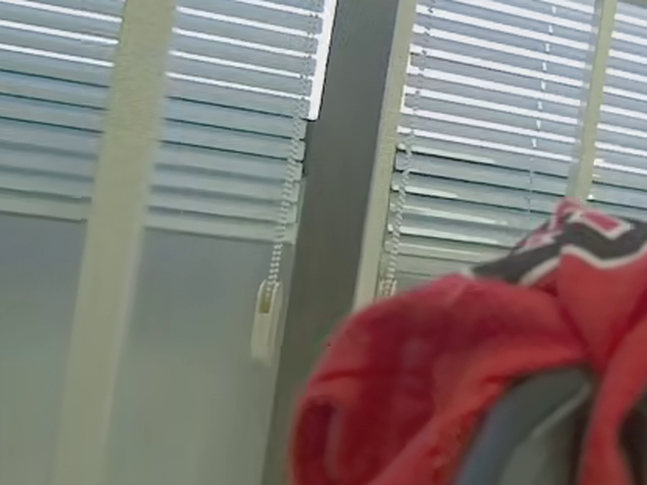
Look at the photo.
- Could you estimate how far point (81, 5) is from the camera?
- 75.1 cm
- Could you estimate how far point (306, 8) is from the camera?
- 77.9 cm
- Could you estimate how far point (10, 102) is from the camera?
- 76.0 cm
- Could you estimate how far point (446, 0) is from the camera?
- 75.9 cm
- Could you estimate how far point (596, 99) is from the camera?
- 75.3 cm
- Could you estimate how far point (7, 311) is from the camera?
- 81.3 cm
